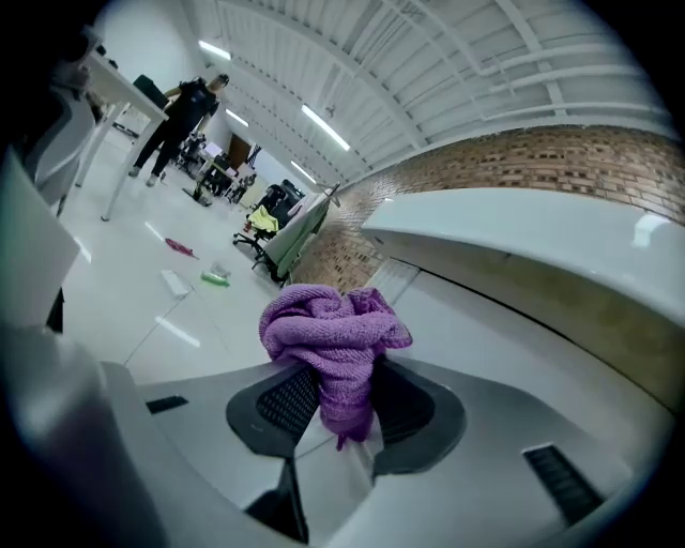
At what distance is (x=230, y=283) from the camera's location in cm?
124.8

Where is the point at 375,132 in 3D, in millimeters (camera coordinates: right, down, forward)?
(498, -2426, 2190)

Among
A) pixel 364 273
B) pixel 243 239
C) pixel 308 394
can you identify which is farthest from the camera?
pixel 243 239

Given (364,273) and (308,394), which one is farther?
(364,273)

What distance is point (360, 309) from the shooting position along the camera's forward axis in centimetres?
9.5

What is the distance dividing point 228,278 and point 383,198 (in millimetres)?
1718

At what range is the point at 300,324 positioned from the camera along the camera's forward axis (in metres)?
0.09

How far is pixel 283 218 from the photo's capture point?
2.55m

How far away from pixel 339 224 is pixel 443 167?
1422 mm

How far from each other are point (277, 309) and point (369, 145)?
3528 mm

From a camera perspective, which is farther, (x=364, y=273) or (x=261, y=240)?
(x=261, y=240)

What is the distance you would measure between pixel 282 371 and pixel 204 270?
59.12 inches

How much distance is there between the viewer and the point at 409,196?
12.8 cm

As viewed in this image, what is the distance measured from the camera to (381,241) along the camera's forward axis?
0.499 feet

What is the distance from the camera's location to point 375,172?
8.704 ft

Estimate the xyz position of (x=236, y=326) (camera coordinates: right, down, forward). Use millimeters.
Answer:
(-704, 335, 893)

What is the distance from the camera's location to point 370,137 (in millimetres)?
2363
